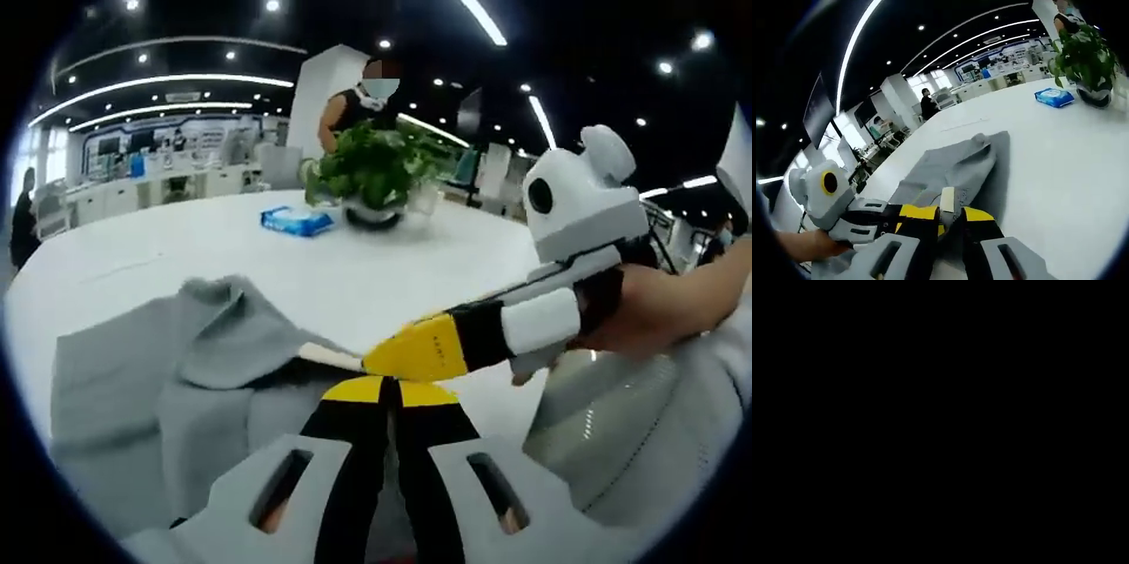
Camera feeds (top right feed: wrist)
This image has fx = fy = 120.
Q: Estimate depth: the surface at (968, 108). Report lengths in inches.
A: 32.2 inches
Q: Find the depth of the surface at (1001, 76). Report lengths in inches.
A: 90.6 inches
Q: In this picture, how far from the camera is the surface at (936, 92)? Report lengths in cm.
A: 269.2 centimetres
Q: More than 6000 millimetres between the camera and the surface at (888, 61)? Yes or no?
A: no
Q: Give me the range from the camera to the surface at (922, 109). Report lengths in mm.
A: 2759 millimetres
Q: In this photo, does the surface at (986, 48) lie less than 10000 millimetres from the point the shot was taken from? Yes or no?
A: yes
